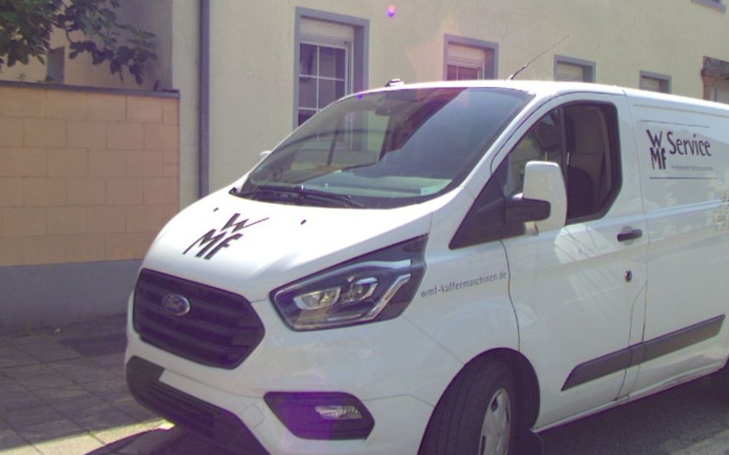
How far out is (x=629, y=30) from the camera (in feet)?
43.1

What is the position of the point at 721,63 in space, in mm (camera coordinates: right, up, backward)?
(6719, 3006, -15355)

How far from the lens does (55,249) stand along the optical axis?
698 centimetres

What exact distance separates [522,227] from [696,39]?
41.2 ft

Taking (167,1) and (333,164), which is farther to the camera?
(167,1)

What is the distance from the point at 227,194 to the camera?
4.25m

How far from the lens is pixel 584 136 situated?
4.71m

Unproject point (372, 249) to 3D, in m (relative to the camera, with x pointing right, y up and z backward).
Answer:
(0.03, -0.08, -3.27)

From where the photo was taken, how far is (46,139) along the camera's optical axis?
6861 millimetres

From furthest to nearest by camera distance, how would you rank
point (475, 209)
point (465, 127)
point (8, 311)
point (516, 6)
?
point (516, 6), point (8, 311), point (465, 127), point (475, 209)

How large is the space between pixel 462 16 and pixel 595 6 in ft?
10.3

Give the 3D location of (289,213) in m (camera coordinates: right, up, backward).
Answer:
(-0.35, 0.06, -3.63)

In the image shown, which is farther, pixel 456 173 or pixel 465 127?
pixel 465 127

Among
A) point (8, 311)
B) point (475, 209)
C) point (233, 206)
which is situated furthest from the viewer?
point (8, 311)

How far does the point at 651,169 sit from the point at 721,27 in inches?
491

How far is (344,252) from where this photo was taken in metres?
3.24

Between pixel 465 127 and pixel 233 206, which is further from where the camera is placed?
pixel 465 127

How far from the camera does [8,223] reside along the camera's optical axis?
22.0ft

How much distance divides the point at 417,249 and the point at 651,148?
74.0 inches

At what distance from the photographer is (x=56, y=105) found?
691cm

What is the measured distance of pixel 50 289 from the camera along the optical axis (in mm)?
6922

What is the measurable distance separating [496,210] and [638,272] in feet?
3.76

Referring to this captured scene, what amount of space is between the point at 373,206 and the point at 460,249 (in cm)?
41
